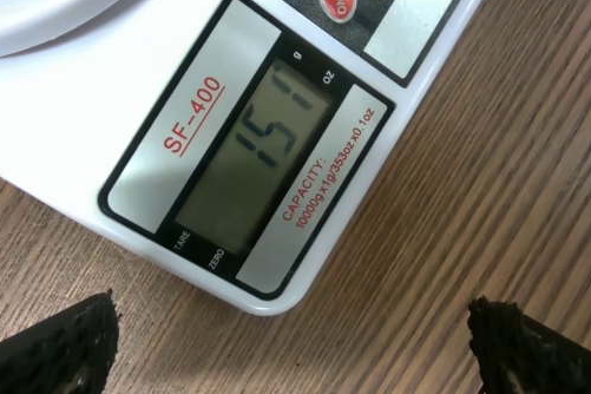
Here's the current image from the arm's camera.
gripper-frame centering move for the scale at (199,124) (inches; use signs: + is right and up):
-1.1, 1.6
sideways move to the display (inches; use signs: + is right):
-0.4
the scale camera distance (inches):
4.0
